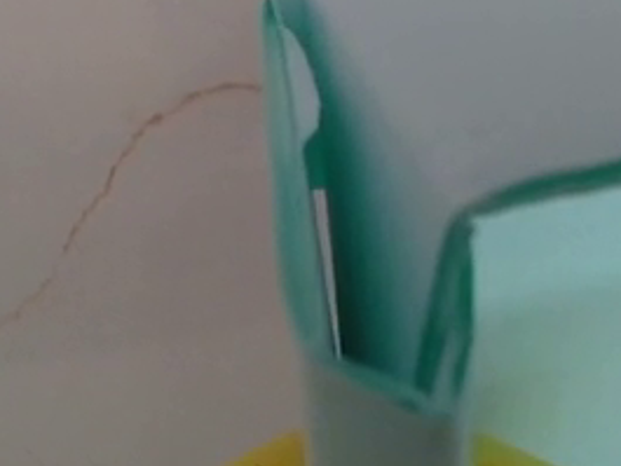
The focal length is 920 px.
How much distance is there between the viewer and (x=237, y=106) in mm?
160

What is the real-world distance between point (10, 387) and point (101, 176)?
0.036 metres

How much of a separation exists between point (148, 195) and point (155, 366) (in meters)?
0.028

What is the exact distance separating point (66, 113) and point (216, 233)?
35 millimetres

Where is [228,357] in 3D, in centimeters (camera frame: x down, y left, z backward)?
(1.9, 1.3, -14.8)

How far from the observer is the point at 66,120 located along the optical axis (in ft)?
0.528

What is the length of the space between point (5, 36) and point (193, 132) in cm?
3.9

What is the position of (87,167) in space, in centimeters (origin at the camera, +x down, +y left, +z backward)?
(-1.1, 3.7, -15.8)

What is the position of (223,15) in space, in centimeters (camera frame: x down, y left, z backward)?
(-3.9, 1.6, -16.5)

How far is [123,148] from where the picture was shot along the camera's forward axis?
0.522 feet

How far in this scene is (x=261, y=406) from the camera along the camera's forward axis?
0.146 m

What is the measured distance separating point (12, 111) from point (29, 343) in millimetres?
41

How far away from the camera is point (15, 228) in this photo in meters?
0.156

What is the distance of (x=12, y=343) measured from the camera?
15.1 cm

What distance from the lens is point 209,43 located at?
16.4 centimetres

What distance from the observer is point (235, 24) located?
16.5 centimetres

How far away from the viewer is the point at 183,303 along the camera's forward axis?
0.151 metres
